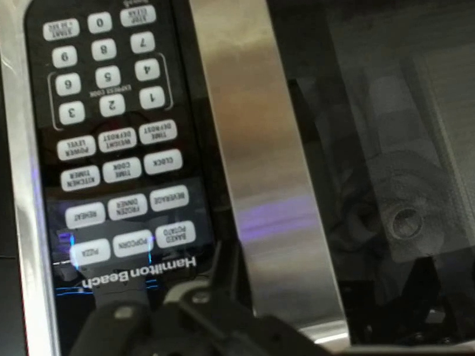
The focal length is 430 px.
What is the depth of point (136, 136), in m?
0.200
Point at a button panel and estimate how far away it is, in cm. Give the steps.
Location: (113, 135)
Opposite edges: (40, 154), (197, 138)
Size in pixels = √((197 − 40)² + (154 − 138)²) = 158 px
Real size ≈ 7.3 cm
Depth = focal length × real size ÷ size in pixels = 430 × 7.3 ÷ 158 = 19.9 cm
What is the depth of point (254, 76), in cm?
16.5
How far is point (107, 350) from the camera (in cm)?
9.3
